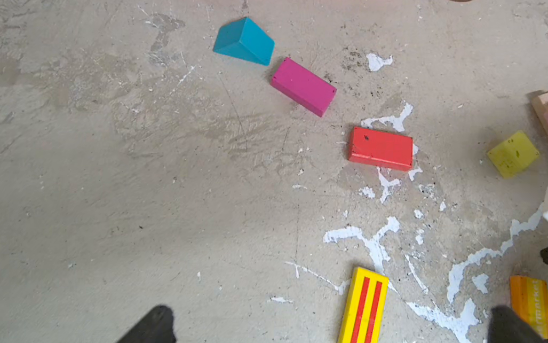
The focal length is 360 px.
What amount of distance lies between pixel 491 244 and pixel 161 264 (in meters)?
0.292

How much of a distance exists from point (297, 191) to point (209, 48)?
6.42 inches

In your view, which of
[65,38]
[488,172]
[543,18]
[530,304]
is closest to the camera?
[530,304]

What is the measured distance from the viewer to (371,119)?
1.156ft

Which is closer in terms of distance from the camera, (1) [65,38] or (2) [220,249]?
(2) [220,249]

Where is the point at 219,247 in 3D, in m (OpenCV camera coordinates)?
(-0.042, 0.057, 0.320)

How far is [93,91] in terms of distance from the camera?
35.4cm

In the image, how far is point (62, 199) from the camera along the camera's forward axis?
1.079 feet

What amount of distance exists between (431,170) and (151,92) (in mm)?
279

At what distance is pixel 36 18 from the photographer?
1.221 ft

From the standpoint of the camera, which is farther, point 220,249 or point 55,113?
point 55,113

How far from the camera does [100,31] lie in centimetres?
37.1

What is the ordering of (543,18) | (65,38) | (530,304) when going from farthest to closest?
(543,18)
(65,38)
(530,304)

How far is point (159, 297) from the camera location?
0.311m

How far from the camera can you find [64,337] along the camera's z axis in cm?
30.4

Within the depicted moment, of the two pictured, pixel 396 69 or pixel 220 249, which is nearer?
pixel 220 249

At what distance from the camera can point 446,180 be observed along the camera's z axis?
0.337 m

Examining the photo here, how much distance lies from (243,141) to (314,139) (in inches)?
2.66

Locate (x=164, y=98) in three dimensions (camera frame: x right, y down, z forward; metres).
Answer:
(-0.100, -0.066, 0.354)

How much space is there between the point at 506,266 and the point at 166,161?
0.323 m

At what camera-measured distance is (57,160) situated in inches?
13.27

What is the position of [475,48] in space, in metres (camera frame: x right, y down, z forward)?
(0.236, -0.134, 0.378)

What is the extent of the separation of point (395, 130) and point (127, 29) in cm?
28.5
